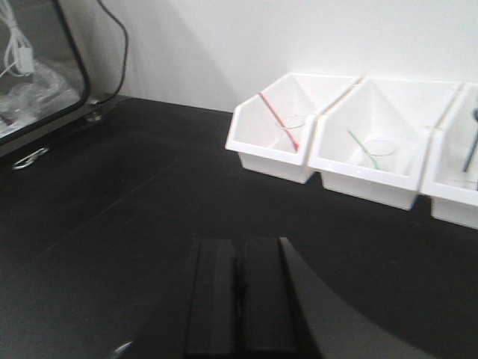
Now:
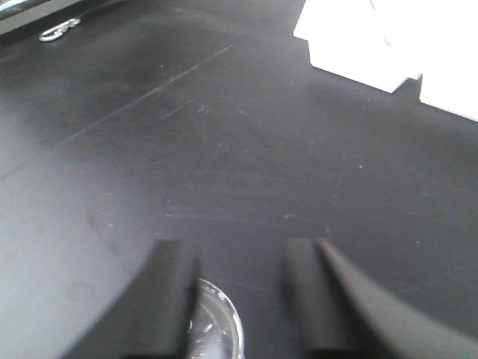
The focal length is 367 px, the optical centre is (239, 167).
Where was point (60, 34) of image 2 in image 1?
[32, 161]
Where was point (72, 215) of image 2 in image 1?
[51, 316]
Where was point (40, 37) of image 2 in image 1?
[13, 167]
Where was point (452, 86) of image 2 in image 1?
[339, 176]
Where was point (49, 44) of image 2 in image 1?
[21, 171]
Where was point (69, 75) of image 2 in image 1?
[41, 197]
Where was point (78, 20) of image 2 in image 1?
[47, 149]
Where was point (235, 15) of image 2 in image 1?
[182, 133]
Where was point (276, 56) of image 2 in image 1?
[216, 163]
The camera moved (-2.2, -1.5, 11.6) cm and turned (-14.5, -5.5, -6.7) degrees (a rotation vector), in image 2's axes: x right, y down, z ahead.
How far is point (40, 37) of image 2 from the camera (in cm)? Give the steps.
Match in image 1: (13, 167)
Lens distortion: small
With the camera's turn undone = (13, 167) rotated by (14.5, 5.5, 6.7) degrees = (58, 50)
Parallax in x = 58 - 40 = 18 px
Pixels from centre = 58 - 239 = -181 px
Depth = (focal length * move right - pixels from centre * move ahead) / parallax = (367 * (-2.2) - (-181) * 11.6) / 18 = (-807.4 - (-2099.6)) / 18 = 1292.2 / 18 = 71.8 cm
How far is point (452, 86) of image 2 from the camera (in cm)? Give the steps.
Match in image 1: (339, 176)
Lens distortion: small
With the camera's turn undone = (339, 176) rotated by (14.5, 5.5, 6.7) degrees = (385, 95)
Parallax in x = 385 - 452 = -67 px
Pixels from centre = 385 - 239 = 146 px
Depth = (focal length * move right - pixels from centre * move ahead) / parallax = (367 * (-2.2) - 146 * 11.6) / (-67) = (-807.4 - 1693.6) / (-67) = -2501 / (-67) = 37.3 cm
